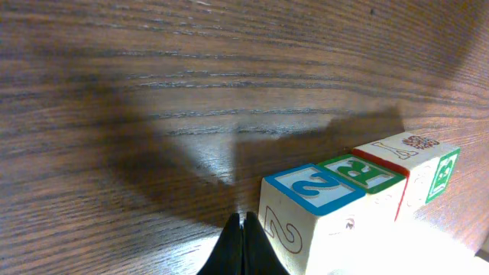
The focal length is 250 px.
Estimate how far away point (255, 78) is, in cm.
8.5
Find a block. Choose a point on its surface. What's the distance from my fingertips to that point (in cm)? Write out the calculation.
Where the fingertips would meet: at (242, 225), depth ≈ 9.5 cm
Block: at (311, 202), depth ≈ 8.6 cm
Ahead = object depth − fingertip depth = 8.6 − 9.5 = -0.9 cm
Right of the fingertips ≈ 2.4 cm
Down from the fingertips ≈ -1.2 cm
Straight-line distance = √(ahead² + right² + down²) = √((-0.9)² + 2.4² + (-1.2)²) = 2.8 cm
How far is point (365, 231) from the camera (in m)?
0.10
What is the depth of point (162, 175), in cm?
7.7
